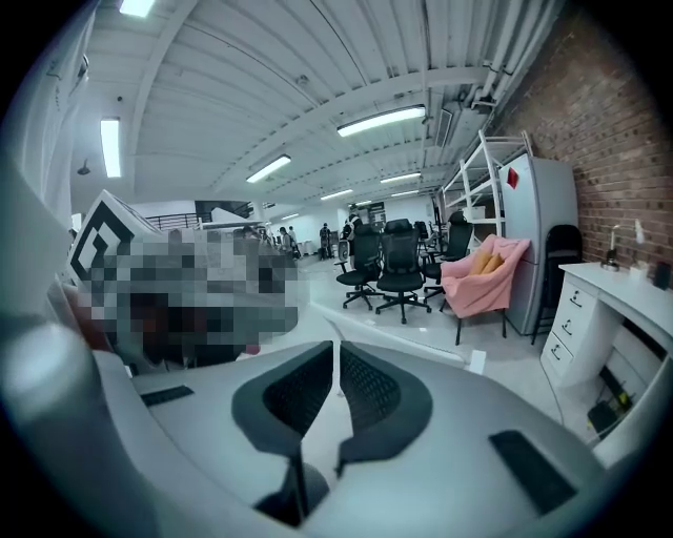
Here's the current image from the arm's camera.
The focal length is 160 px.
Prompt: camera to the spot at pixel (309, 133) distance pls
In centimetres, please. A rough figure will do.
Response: Looks like 232 centimetres.

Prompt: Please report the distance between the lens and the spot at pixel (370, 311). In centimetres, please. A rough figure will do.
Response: I'd say 204 centimetres.

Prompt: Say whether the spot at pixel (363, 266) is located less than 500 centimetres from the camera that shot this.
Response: yes

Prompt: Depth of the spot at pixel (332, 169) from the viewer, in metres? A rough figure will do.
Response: Roughly 3.88 metres from the viewpoint.

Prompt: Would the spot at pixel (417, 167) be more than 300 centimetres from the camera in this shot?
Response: yes

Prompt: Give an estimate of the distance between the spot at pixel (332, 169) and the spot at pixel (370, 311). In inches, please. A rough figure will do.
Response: Roughly 146 inches in a straight line.

